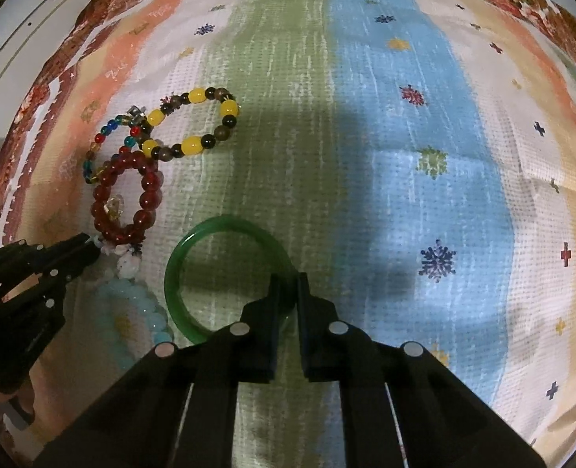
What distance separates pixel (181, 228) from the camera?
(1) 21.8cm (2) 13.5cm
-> (2) 13.5cm
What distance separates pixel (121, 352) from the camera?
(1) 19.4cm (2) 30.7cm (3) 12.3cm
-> (3) 12.3cm
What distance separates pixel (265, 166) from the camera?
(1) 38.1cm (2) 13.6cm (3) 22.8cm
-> (2) 13.6cm
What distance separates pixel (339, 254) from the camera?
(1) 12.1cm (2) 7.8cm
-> (1) 12.1cm
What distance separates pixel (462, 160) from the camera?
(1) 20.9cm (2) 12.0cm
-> (2) 12.0cm
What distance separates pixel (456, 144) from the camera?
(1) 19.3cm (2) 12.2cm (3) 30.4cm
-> (2) 12.2cm
